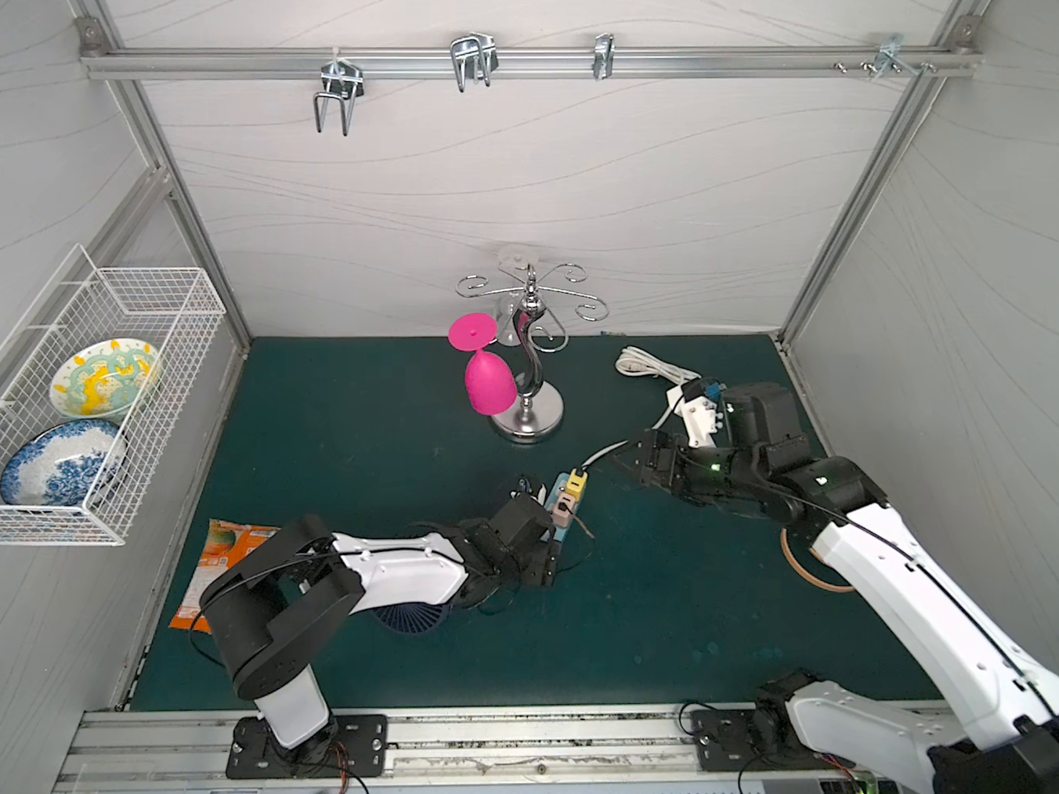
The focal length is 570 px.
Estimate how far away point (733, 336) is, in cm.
122.1
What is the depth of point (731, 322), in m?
1.254
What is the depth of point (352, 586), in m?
0.470
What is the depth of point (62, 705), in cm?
73.6
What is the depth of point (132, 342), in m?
0.713
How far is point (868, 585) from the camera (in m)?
0.490
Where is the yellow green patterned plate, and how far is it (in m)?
(98, 379), 0.712 m
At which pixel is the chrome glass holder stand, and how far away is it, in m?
(529, 324), 0.935 m
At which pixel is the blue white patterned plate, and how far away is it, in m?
(59, 466), 0.637 m
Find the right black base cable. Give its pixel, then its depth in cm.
(749, 792), 72.2 cm
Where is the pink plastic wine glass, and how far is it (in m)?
(489, 384), 0.933 m
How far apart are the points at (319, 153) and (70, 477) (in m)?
0.610
